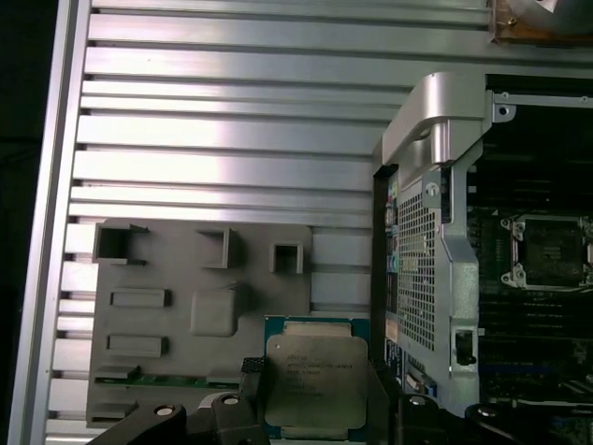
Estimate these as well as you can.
Measured from the camera, the cpu located at column 314, row 378 is 0.152 meters away.
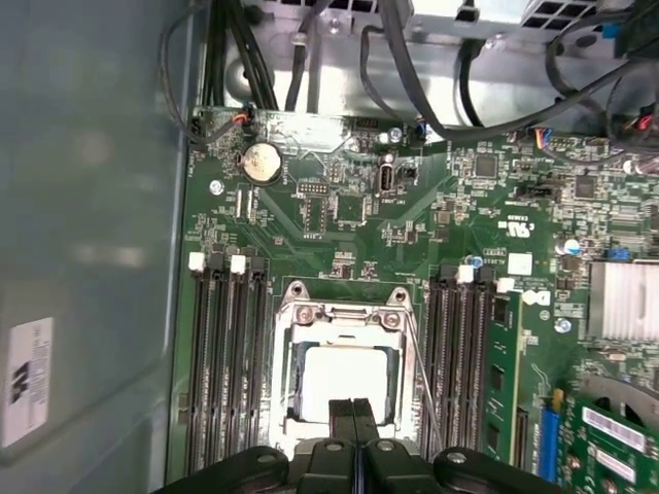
Measured from the camera, the cpu located at column 345, row 378 is 0.211 meters away.
